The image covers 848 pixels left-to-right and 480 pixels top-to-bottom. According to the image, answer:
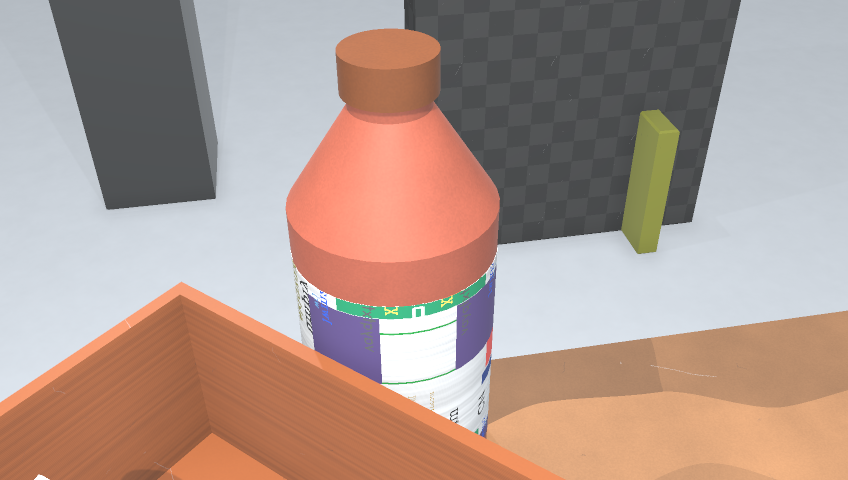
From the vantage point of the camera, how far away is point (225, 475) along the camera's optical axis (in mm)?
312

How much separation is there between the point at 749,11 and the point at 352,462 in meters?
3.148

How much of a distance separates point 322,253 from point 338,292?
0.014m

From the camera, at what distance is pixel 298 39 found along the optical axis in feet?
9.267

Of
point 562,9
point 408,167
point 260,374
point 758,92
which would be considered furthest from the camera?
point 758,92

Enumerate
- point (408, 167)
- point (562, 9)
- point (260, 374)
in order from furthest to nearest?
point (562, 9) → point (260, 374) → point (408, 167)

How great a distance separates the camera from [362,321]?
0.815ft

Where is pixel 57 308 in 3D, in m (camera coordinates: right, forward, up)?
(-0.744, 1.655, -0.139)

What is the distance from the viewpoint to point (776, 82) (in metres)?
2.515

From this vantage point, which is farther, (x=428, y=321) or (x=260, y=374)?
(x=260, y=374)

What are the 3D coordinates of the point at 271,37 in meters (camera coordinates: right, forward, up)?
(-0.531, 2.841, 0.706)

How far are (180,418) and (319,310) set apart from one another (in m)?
0.093

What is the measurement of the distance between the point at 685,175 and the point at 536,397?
61.74 inches

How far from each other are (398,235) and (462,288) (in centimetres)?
2.9

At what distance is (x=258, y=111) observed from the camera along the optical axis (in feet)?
7.790

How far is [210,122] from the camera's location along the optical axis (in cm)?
207.1

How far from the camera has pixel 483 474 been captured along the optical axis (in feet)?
0.767

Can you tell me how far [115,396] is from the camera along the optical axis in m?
0.278

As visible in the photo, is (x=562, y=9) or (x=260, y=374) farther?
(x=562, y=9)

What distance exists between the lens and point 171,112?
1.838 metres

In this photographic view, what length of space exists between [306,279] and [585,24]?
4.630 feet

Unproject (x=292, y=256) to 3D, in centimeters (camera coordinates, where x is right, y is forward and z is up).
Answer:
(-4.2, 26.1, -0.5)
